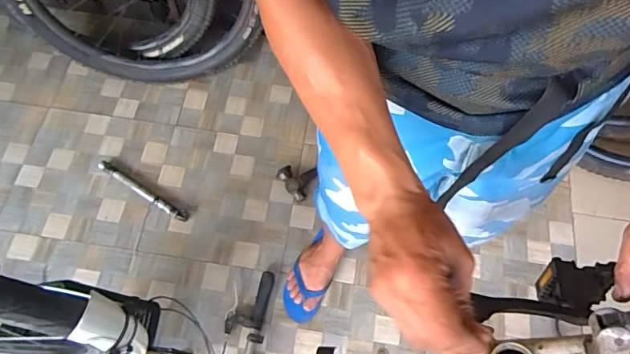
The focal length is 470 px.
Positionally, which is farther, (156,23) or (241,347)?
(156,23)

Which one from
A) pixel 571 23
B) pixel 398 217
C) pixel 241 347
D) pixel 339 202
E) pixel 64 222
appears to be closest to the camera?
pixel 571 23

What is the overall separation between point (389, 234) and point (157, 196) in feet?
3.545

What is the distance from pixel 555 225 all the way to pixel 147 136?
121.1cm

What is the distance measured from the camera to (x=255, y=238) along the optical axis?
1277mm

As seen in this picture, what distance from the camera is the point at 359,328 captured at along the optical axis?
118.3 cm

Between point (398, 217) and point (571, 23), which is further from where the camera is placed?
point (398, 217)

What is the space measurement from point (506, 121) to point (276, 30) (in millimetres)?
234

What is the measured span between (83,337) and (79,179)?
102.2 cm

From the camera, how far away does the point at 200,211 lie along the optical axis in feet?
4.299

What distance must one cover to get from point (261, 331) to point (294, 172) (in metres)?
0.445

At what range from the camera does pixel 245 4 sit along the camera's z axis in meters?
1.278

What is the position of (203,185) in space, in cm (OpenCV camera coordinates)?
(-32.3, 2.3, 135.0)

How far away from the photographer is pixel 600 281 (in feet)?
1.819

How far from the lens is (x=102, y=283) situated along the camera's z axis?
1207mm

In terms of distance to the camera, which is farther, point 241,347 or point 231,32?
point 231,32

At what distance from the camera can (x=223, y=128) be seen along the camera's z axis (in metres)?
1.428

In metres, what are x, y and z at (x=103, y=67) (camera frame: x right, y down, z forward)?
(-0.633, -0.328, 1.393)

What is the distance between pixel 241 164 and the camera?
1375 millimetres

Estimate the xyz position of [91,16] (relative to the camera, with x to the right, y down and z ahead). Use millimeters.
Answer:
(-741, -531, 1544)

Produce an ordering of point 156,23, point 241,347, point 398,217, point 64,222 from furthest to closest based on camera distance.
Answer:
point 156,23, point 64,222, point 241,347, point 398,217

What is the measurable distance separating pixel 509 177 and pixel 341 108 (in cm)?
26.4

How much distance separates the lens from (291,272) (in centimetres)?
122.9
